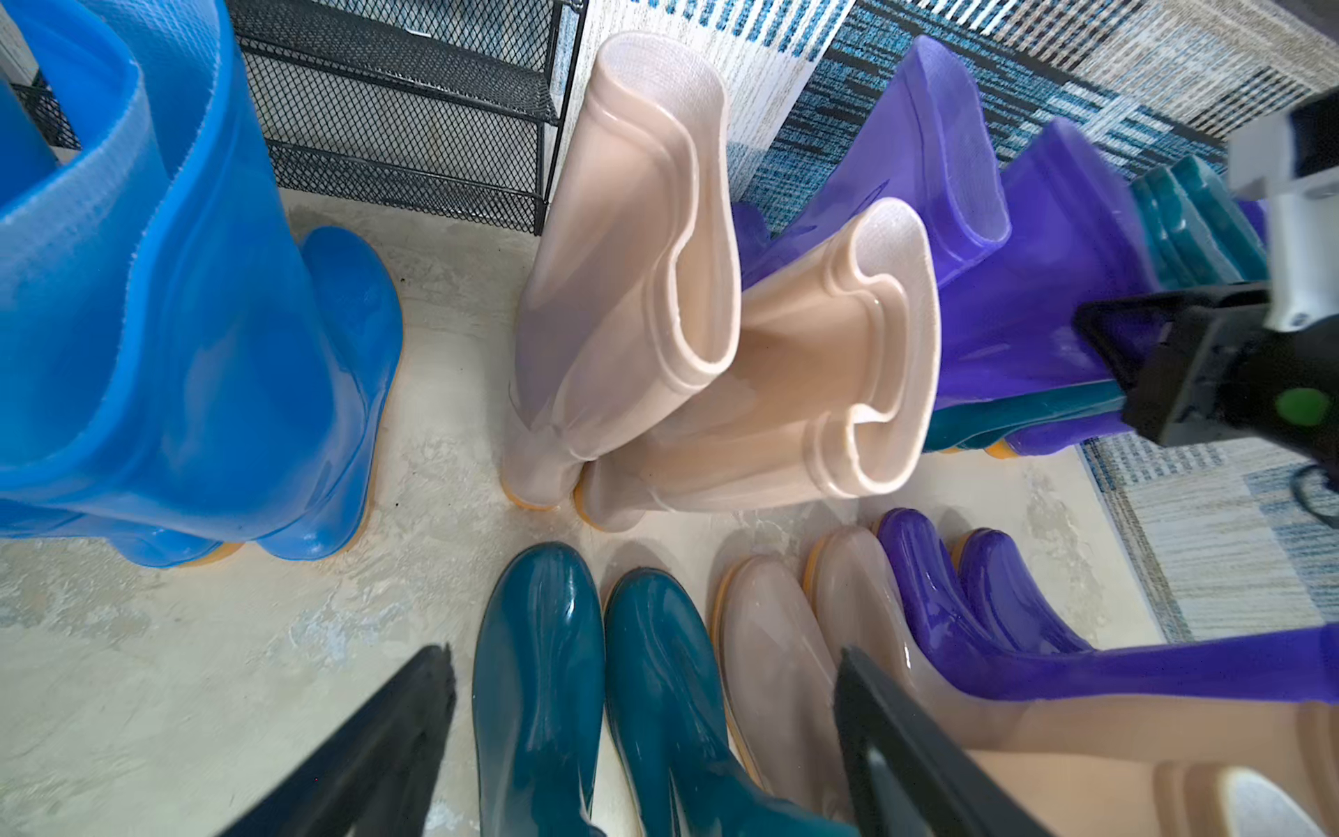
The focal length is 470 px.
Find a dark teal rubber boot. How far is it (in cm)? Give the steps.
Pixel: (541, 637)
Opposite edges: (473, 689), (603, 689)
Span in pixels = 603 - 473 = 130 px
Physical span ≈ 8.1 cm
Distance from the camera = focal length × physical span / span in pixels = 470 × 8.1 / 130 = 29.3 cm
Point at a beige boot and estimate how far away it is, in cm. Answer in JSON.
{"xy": [630, 300], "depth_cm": 17.7}
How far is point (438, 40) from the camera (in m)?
0.356
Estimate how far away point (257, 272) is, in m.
0.148
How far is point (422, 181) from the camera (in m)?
0.433
